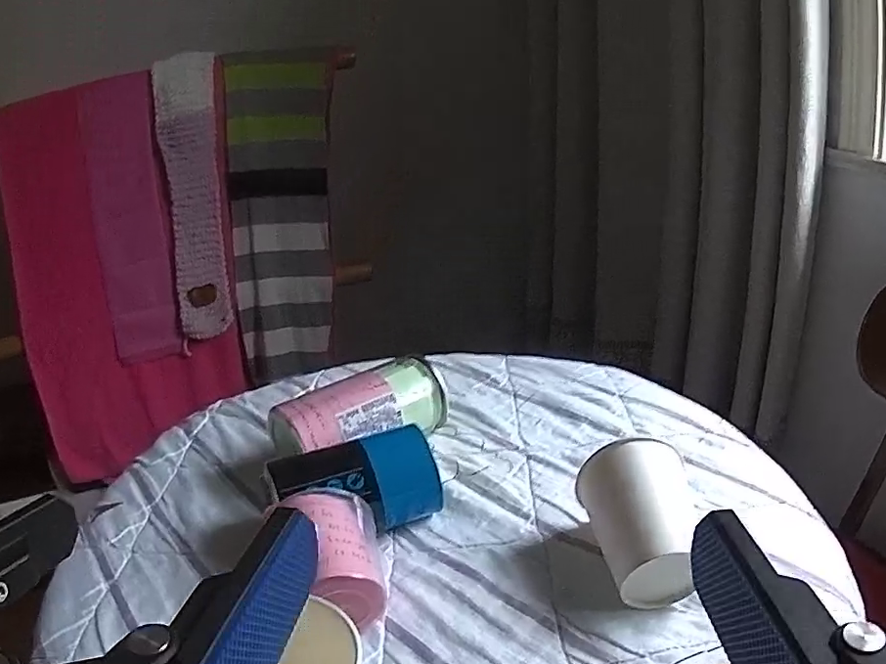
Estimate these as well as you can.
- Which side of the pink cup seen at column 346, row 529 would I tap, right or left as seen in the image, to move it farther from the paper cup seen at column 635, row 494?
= right
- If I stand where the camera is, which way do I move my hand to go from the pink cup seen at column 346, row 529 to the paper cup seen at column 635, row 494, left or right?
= right
